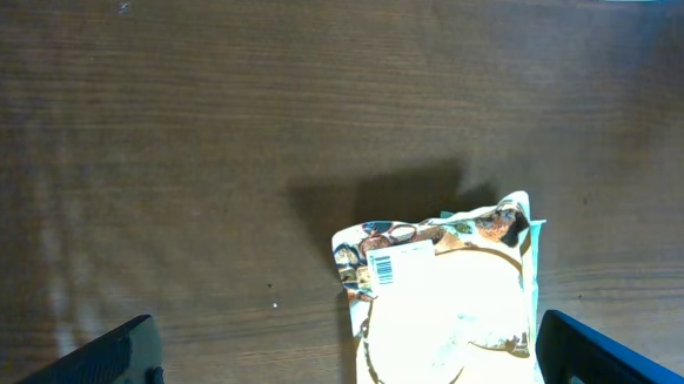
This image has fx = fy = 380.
Between pixel column 350, row 115 and pixel column 605, row 361, the one that lies farther from the camera is pixel column 350, row 115.
Between pixel column 123, row 136 and pixel column 595, row 236, the distance is 40.7 cm.
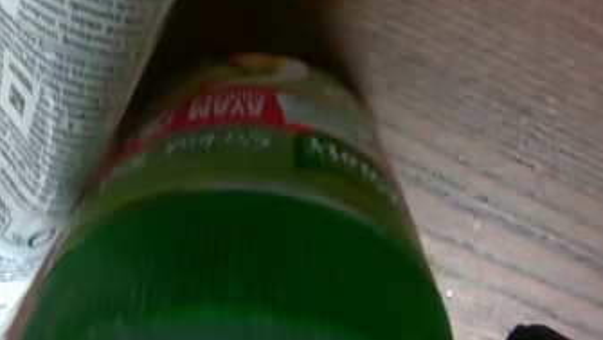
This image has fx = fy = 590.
Between pixel column 85, row 150 and pixel column 310, row 33, the one that lies farther from the camera is pixel column 310, row 33.
Between pixel column 310, row 33 and pixel column 413, row 274, the distance is 6.8 cm.
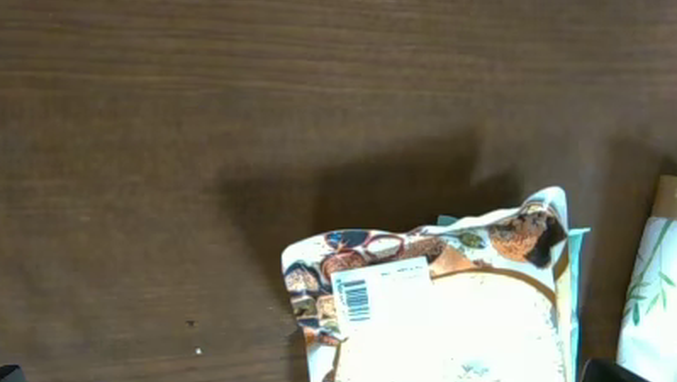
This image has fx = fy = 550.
Between pixel column 240, row 84 and pixel column 572, row 84, the one that lies farther from the camera is pixel column 572, row 84.
Between pixel column 240, row 84 and pixel column 355, row 145, the distance is 7.2 cm.
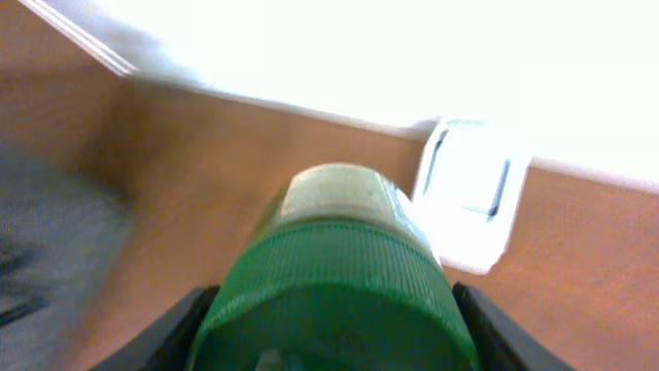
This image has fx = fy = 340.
Between pixel column 535, row 302 and pixel column 189, row 116, the distance is 61.9 cm.
